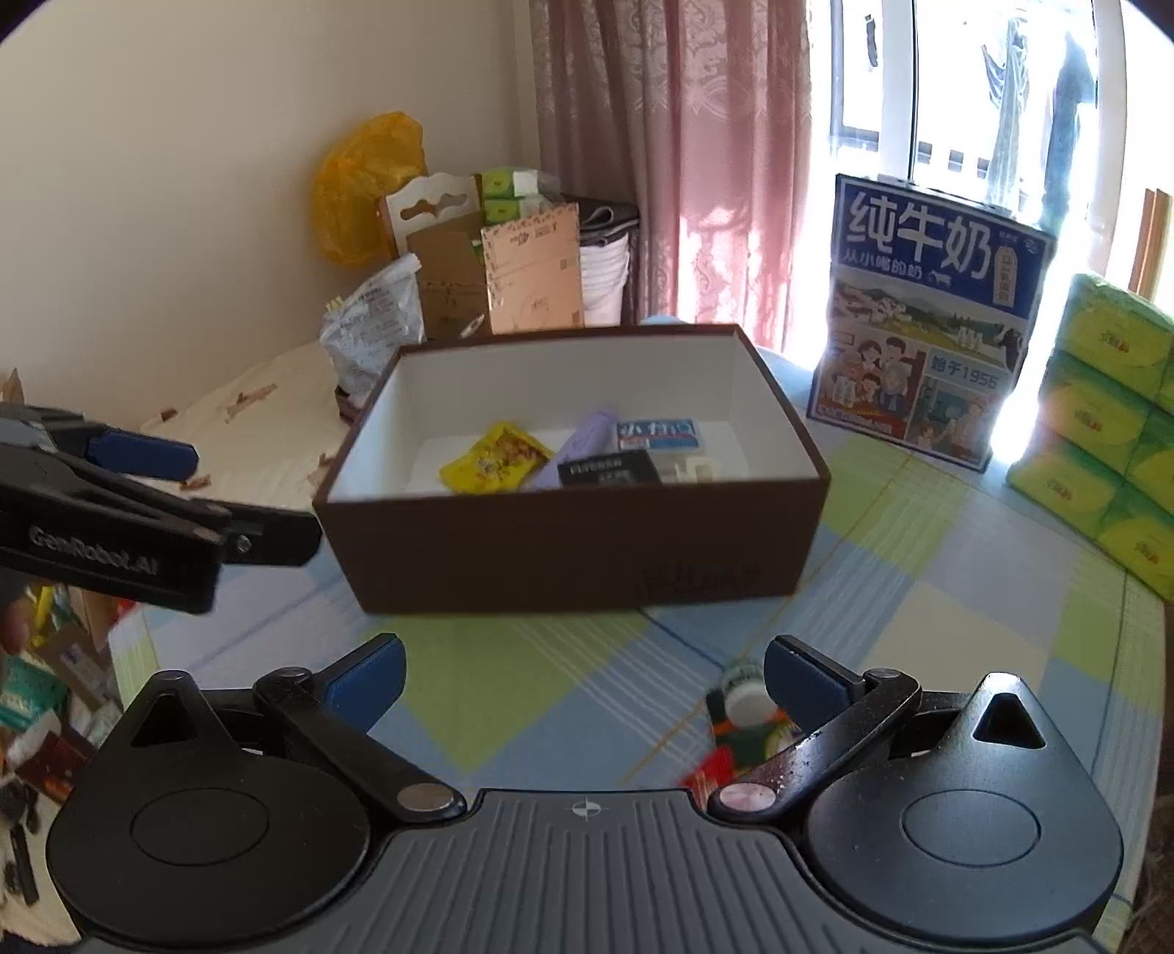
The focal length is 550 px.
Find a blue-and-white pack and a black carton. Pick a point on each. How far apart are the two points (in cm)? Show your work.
Blue-and-white pack: pixel (657, 434), depth ≈ 52.2 cm
Black carton: pixel (606, 468), depth ≈ 46.3 cm
Offset in the image plane ≈ 6.4 cm
Depth offset = 52.2 − 46.3 = 5.9 cm
Straight-line distance = √(offset in the image plane² + depth offset²) = √(6.4² + 5.9²) = 8.7 cm
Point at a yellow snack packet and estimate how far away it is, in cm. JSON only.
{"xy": [496, 459], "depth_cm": 53.2}
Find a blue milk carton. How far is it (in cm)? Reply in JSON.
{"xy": [925, 323], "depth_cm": 44.2}
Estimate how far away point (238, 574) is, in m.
0.435
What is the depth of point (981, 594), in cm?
37.3
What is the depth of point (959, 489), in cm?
47.6
